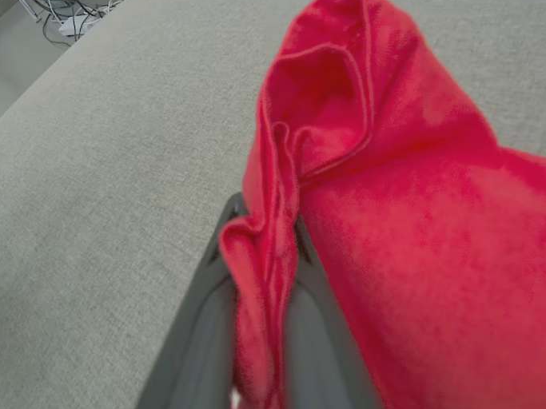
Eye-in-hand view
The surface at (479, 22) from the surface at (511, 133), distance? Answer: ~8.7 cm.
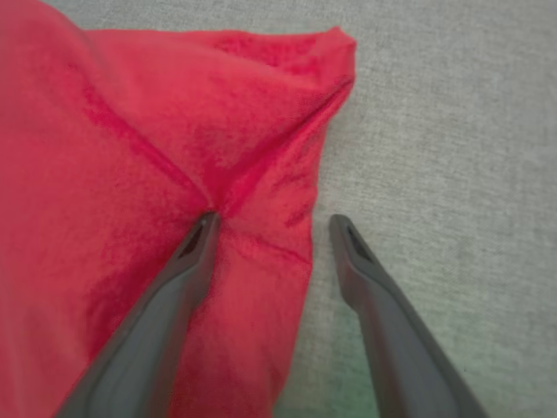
The surface at (494, 339) from the surface at (288, 252), distance? Answer: ~7.3 cm.
